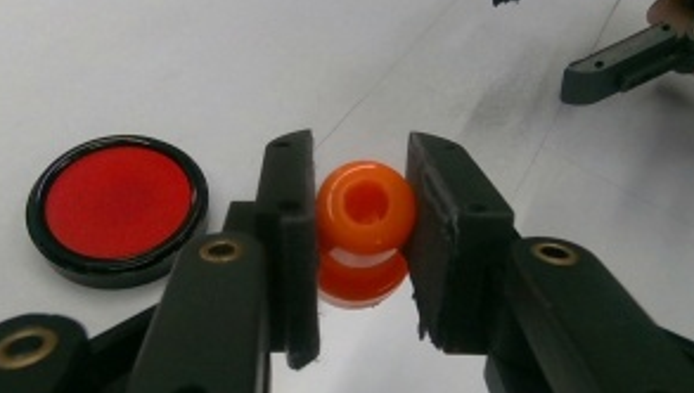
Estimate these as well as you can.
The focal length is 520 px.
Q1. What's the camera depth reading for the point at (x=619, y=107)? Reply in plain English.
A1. About 0.309 m from the camera.

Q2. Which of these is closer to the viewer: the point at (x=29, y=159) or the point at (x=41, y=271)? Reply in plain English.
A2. The point at (x=41, y=271), I think.

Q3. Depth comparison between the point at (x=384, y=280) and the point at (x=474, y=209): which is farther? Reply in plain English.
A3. The point at (x=384, y=280), it's more distant.

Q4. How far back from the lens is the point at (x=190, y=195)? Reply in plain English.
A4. Roughly 0.206 m from the viewpoint.

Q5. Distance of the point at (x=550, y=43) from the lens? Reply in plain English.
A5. Close to 0.338 m.

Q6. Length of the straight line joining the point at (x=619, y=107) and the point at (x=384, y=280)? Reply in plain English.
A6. About 0.260 m apart.

